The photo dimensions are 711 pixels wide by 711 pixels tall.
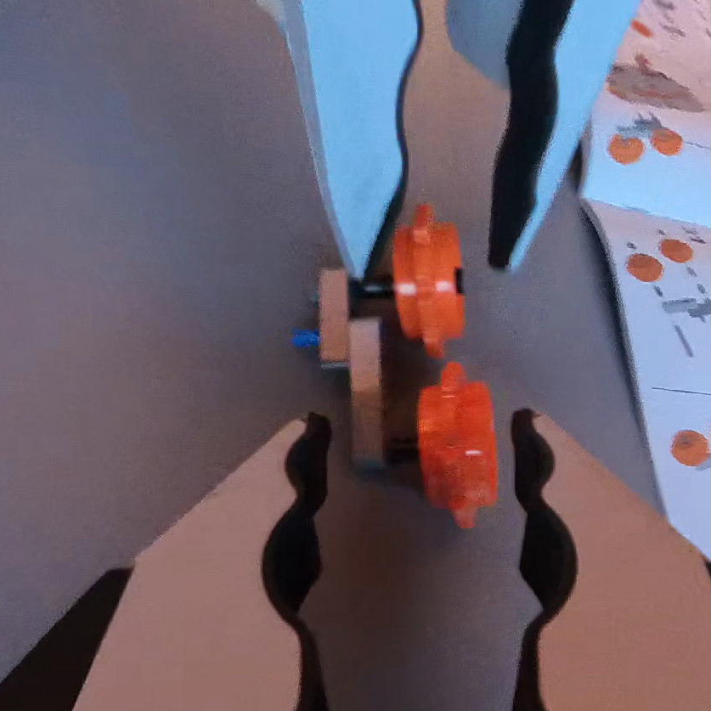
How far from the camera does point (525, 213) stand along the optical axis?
0.552 ft

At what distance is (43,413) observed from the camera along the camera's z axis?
16.0 cm

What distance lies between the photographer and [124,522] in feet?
0.494

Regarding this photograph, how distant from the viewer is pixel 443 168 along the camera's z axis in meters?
0.249

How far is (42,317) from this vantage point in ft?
0.571

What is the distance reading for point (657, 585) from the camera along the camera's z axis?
81 mm

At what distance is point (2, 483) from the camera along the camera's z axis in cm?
14.9

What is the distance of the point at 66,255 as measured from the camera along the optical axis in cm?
18.6
